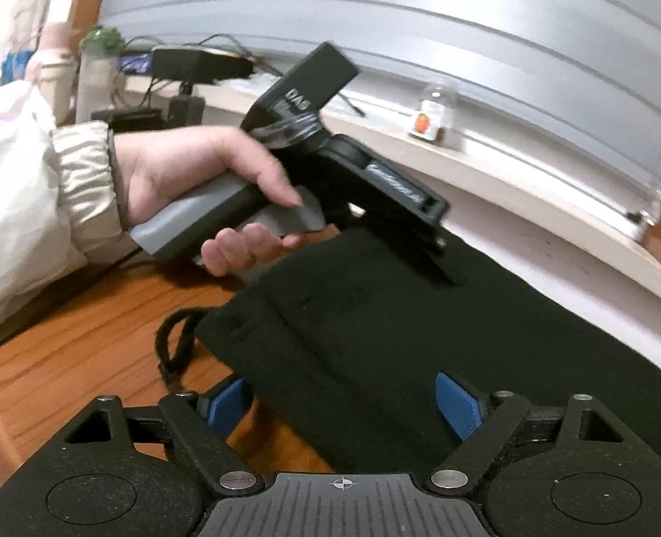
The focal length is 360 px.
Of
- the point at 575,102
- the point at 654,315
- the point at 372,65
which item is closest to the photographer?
the point at 654,315

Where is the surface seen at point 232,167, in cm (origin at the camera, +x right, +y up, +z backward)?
(-6.0, 6.3, -21.2)

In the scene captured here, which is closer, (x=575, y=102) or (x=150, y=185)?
(x=150, y=185)

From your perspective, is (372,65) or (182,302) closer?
(182,302)

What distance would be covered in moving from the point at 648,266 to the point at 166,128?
62.4 centimetres

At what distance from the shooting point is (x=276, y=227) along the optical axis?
231 mm

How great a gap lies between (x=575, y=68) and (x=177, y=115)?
0.534 m

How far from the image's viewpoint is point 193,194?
0.709ft

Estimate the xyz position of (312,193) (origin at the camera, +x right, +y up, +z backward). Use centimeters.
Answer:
(-1.2, 4.9, -23.5)

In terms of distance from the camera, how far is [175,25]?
0.606 m

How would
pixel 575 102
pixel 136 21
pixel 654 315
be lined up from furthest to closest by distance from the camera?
pixel 136 21 > pixel 575 102 > pixel 654 315

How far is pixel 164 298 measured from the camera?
221mm

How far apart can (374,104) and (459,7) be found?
7.55 inches

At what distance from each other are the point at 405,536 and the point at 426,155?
14.02 inches

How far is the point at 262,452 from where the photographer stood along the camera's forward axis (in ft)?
0.469

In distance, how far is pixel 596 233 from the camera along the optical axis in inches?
11.07

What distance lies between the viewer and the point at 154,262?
0.254 metres

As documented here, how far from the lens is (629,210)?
35.2 cm

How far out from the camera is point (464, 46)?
1.255 ft

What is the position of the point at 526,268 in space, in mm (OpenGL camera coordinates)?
(218, 2, -364)

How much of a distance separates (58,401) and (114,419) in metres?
0.103

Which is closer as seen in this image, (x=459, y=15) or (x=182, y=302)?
(x=182, y=302)

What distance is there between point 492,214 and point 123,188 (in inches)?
13.84
